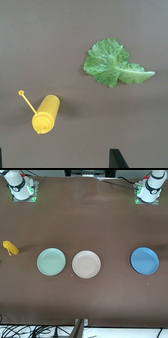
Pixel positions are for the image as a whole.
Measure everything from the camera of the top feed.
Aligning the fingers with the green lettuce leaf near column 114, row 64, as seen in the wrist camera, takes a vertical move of 7.8 centimetres up.
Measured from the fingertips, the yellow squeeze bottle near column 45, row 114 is 22.5 centimetres away.
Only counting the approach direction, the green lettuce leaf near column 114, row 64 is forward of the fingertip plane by 32.0 centimetres.
